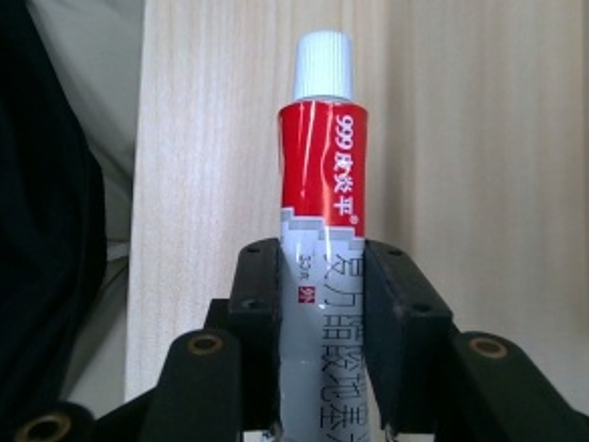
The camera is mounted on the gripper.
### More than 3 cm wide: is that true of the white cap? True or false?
False

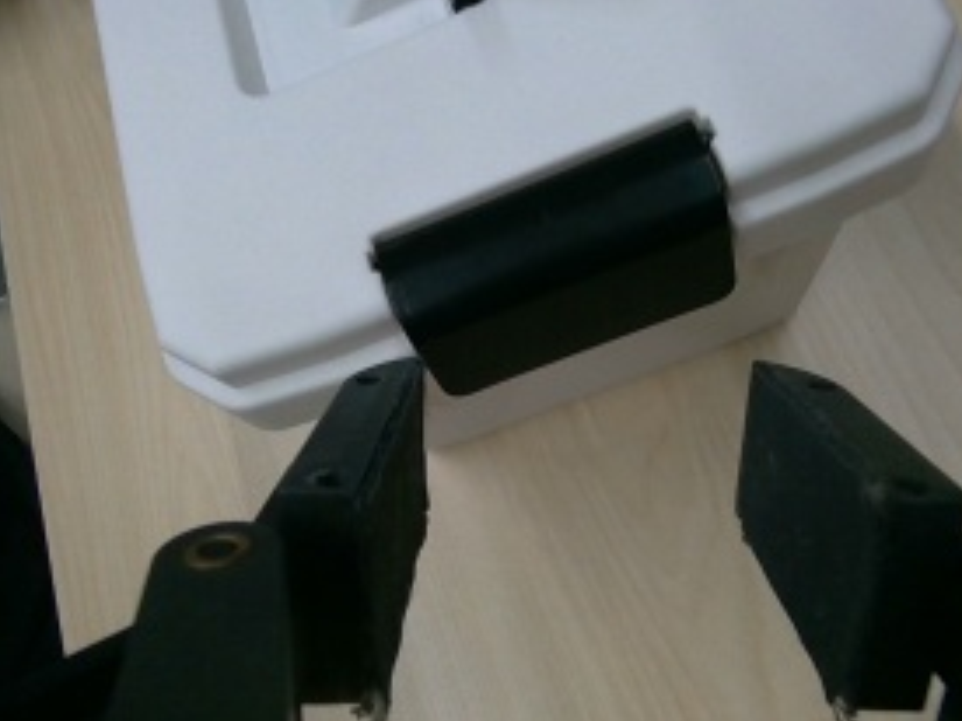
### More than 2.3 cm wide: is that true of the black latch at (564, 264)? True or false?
True

